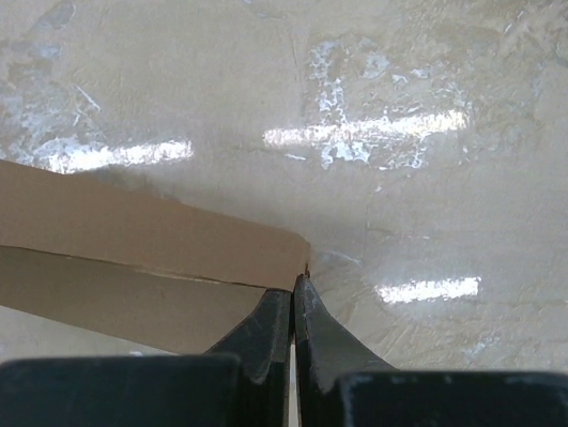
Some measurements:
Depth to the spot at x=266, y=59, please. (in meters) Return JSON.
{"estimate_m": 0.260}
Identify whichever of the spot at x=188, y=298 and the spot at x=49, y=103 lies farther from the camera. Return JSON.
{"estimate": "spot at x=49, y=103"}
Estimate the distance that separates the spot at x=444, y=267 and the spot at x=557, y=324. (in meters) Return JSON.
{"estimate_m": 0.082}
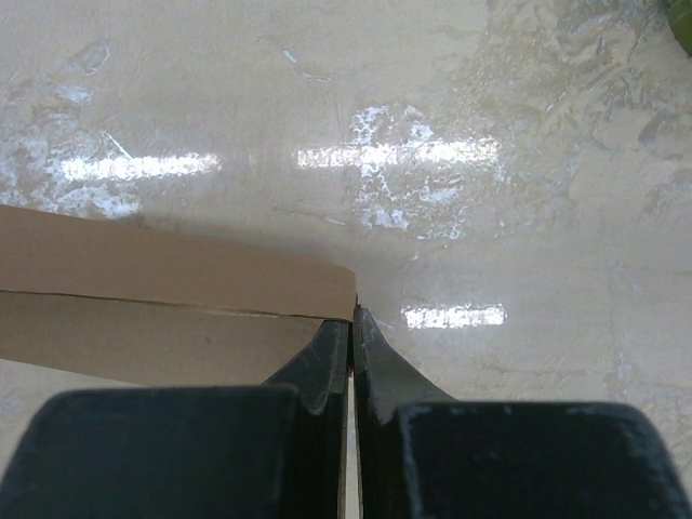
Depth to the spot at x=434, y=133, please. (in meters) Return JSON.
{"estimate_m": 0.254}
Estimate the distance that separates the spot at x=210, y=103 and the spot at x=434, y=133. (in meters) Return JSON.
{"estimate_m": 0.134}
